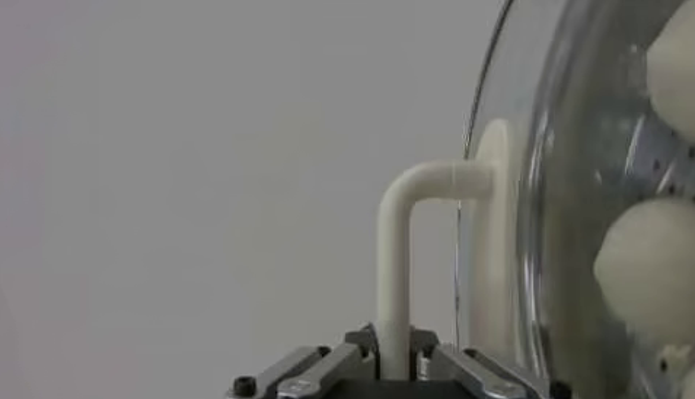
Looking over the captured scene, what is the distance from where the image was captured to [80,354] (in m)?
0.550

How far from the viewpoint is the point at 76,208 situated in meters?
0.576

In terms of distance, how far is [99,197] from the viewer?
578 mm

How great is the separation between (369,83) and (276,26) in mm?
135

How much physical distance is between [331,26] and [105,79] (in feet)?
0.920

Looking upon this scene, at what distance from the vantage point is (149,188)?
0.577 metres

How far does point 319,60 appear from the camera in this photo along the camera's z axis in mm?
598

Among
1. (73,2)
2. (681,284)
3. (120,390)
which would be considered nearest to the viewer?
(681,284)

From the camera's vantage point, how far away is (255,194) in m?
0.563

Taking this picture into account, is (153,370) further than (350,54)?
No

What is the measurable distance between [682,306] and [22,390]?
2.118 ft

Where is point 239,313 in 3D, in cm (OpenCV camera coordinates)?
(-12.2, 13.0, 54.6)

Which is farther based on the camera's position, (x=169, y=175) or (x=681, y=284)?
(x=169, y=175)

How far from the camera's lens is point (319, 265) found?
54.6cm

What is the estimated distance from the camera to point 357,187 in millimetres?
565

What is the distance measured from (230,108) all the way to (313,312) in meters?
0.259

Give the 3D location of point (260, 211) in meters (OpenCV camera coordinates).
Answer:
(-0.100, 0.015, 0.559)

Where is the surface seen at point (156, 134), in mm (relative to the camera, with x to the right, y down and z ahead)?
(-226, -76, 585)

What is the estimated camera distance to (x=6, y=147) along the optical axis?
0.595m

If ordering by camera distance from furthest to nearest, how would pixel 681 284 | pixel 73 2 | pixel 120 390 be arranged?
pixel 73 2 → pixel 120 390 → pixel 681 284

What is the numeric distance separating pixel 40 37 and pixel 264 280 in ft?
1.350

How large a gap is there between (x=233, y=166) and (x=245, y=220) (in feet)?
0.213
